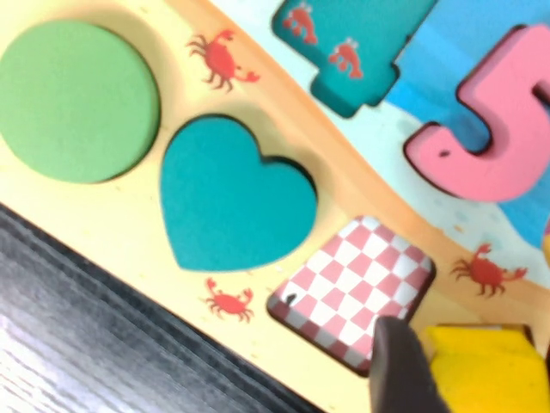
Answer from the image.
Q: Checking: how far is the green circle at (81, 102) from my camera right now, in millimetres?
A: 102 millimetres
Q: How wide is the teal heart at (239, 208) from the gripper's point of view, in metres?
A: 0.034 metres
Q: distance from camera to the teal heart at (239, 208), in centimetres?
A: 11.5 centimetres
